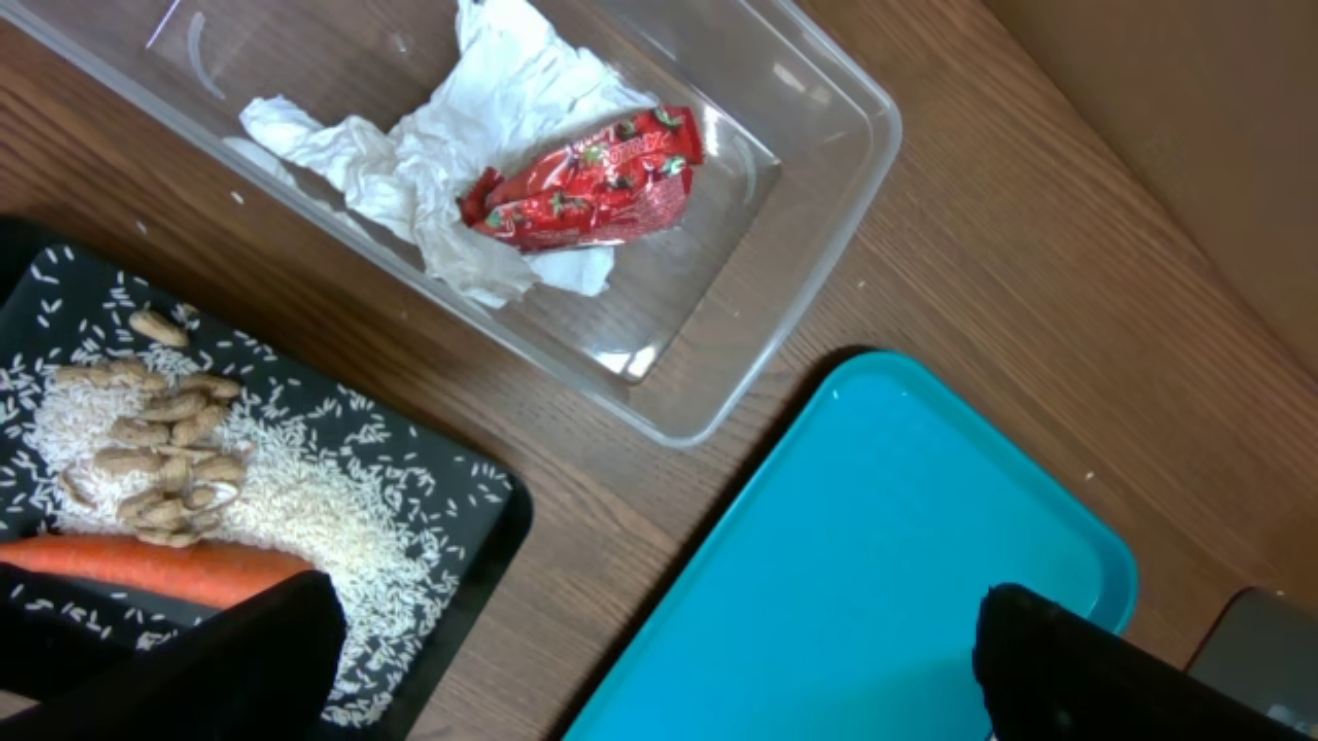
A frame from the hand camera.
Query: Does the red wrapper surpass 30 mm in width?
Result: Yes.
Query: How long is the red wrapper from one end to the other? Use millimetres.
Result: 117
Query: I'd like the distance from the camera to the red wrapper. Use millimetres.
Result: 307
